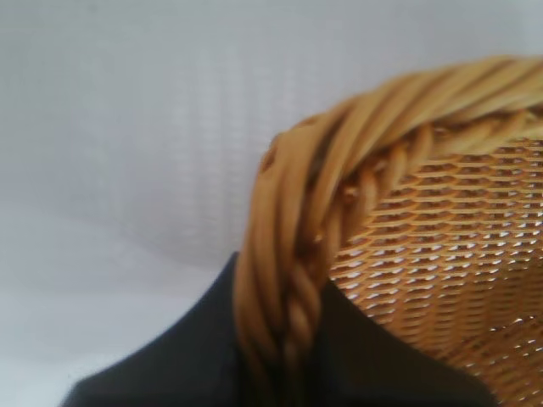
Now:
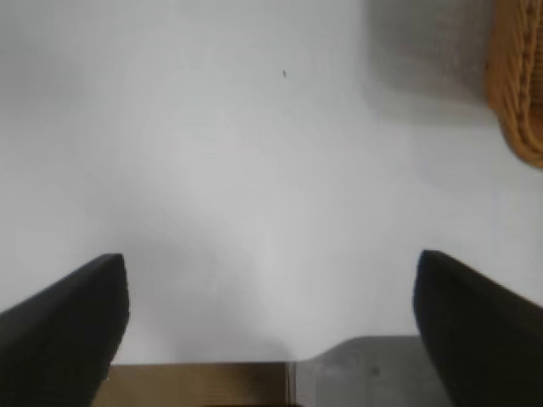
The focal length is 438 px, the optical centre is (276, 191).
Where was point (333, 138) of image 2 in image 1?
out of view
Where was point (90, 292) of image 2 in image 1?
on the gripper
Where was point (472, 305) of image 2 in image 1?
on the gripper
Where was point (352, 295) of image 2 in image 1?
out of view
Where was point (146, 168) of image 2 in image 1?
out of view
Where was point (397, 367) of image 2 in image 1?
out of view
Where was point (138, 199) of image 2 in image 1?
out of view
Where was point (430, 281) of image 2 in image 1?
on the gripper
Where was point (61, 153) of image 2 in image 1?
out of view
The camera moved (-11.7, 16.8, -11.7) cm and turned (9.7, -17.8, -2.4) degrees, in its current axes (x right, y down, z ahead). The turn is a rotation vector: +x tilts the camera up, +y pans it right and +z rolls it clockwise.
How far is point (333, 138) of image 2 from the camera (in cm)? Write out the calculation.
Match in image 1: out of view, so can't triangulate
Estimated depth ≈ 34.1 cm
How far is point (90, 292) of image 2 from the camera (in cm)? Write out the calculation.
Match in image 1: it moves with the camera, so can't triangulate
Estimated depth ≈ 9.6 cm
